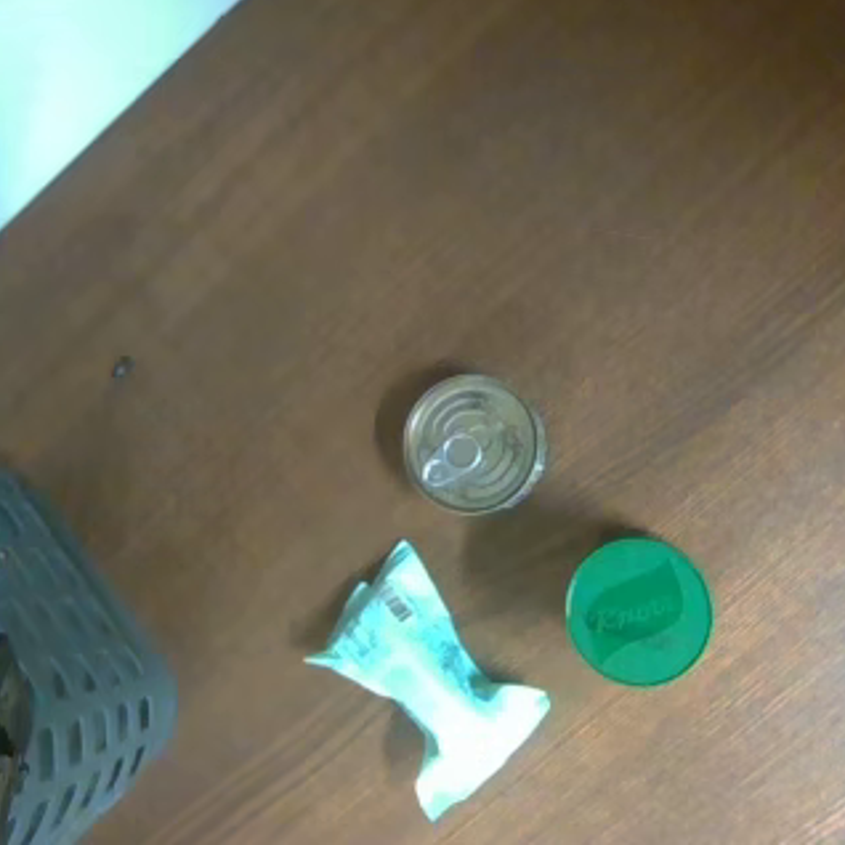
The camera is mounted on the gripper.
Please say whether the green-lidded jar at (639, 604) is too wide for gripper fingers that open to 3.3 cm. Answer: Yes.
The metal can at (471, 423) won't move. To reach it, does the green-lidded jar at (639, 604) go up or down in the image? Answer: up
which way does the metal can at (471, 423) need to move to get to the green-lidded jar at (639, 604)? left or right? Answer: right
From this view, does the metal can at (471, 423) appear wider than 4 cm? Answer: Yes.
